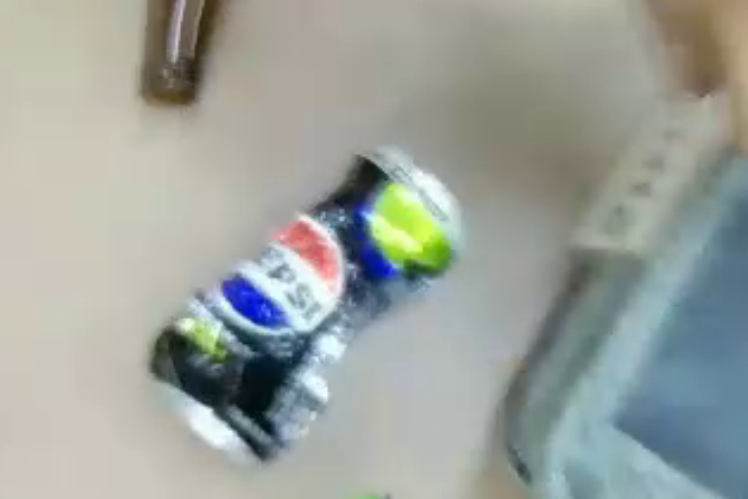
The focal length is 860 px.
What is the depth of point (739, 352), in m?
0.37
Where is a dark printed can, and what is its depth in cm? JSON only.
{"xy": [243, 359], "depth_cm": 30.9}
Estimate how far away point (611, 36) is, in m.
0.39
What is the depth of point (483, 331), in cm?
36.7
